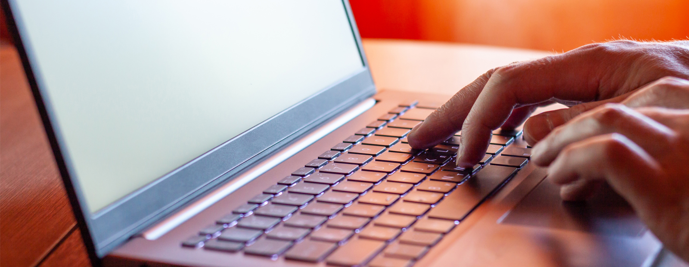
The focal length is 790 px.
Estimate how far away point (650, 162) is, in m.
0.36
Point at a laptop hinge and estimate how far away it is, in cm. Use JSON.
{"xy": [255, 172], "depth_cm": 48.5}
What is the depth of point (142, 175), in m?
0.43
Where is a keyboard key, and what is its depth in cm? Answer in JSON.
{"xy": [471, 193], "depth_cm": 43.9}
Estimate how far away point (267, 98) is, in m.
0.53
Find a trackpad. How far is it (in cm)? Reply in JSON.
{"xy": [576, 212], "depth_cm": 40.7}
